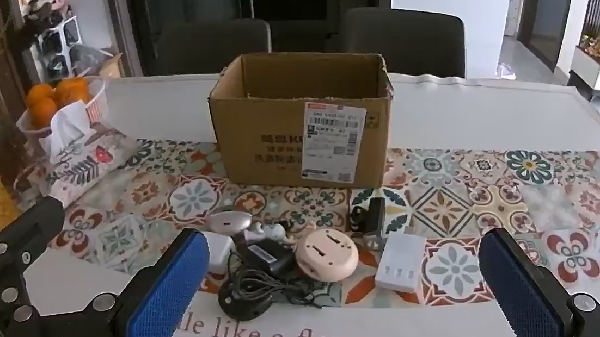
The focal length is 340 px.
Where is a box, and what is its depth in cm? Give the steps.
Pixel: (282, 111)
Edges: (211, 117), (389, 121)
Size in the image = sqrt((389 - 211)^2 + (121 - 117)^2) = 178 px
Actual size ≈ 22.8 cm
Depth = focal length * actual size / size in the image = 340 * 22.8 / 178 = 43.6 cm
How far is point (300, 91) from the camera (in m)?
0.548
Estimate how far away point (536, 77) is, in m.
2.599
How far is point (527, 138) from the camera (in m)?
0.590
